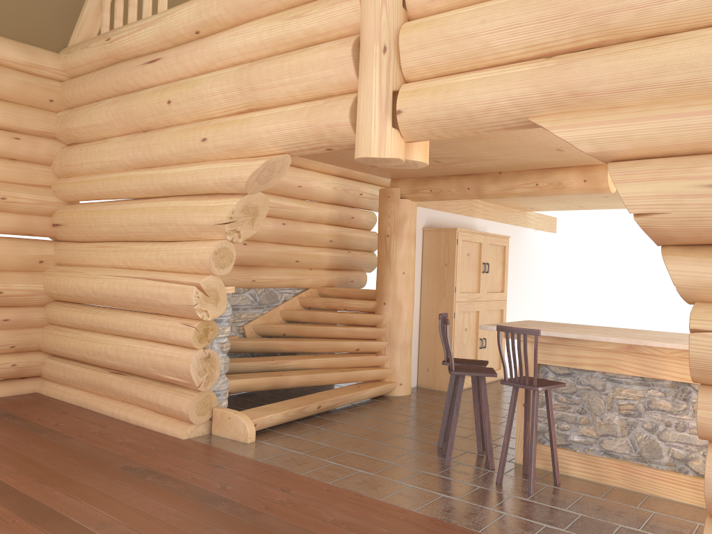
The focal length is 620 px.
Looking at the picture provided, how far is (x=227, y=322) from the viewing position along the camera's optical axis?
6.53 m

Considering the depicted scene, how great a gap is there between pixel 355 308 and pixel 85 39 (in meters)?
5.05

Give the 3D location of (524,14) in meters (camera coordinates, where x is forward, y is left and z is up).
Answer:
(4.03, -1.10, 1.65)

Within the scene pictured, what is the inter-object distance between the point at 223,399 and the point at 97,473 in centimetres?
165

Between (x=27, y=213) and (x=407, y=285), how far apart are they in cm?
505

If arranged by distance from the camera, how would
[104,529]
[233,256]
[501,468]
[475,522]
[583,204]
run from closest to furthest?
[104,529] → [475,522] → [501,468] → [233,256] → [583,204]

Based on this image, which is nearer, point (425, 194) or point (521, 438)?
point (521, 438)

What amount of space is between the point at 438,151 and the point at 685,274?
3542mm

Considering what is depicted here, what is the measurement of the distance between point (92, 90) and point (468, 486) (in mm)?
6238

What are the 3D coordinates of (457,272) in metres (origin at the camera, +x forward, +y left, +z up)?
(9.03, -1.49, -0.09)

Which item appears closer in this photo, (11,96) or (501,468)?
(501,468)

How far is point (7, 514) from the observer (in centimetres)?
415

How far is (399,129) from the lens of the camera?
479cm

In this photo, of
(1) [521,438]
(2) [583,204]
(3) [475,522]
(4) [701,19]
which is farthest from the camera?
(2) [583,204]

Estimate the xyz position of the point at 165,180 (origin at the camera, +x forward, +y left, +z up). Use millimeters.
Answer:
(6476, 2005, 909)

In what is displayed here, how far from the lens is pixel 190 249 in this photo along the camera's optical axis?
20.6 feet

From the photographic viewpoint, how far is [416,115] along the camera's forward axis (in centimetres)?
455

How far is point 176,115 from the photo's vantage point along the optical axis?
6452mm

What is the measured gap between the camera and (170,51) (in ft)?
21.5

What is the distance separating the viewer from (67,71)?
26.2 ft

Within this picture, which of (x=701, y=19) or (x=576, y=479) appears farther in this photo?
(x=576, y=479)

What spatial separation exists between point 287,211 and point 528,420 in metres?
4.73

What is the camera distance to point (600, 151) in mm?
3781
